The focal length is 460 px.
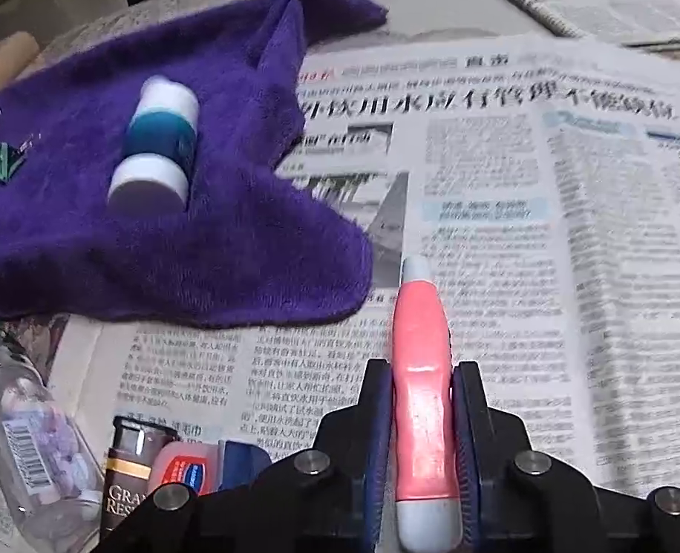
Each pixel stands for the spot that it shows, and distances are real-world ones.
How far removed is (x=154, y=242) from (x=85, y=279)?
4.3 cm

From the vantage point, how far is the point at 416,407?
111 millimetres

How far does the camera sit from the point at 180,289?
156 mm

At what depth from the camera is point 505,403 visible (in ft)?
0.42

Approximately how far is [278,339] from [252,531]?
3.91 inches

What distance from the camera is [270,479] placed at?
2.88 inches

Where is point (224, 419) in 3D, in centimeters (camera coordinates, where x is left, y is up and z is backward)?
(4.0, -4.7, -14.5)

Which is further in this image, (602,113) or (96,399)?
(602,113)

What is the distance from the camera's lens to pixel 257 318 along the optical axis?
0.526 ft

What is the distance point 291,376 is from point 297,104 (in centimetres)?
13.2

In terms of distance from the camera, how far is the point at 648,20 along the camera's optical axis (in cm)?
24.2

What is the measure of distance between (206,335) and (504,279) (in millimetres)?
110

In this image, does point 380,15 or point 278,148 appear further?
point 380,15

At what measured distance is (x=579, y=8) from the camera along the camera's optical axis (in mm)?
259

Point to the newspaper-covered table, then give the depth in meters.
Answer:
(672, 235), 0.145 meters

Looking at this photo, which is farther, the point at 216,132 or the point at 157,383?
the point at 216,132

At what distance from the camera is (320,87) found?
0.810 ft

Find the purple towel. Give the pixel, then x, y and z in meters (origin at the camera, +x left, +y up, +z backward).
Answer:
(116,228), at (0.083, 0.017, -0.153)

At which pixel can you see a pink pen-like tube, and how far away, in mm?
[424,391], 113 mm

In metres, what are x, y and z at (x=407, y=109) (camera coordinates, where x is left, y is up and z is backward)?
(-0.032, 0.084, -0.217)
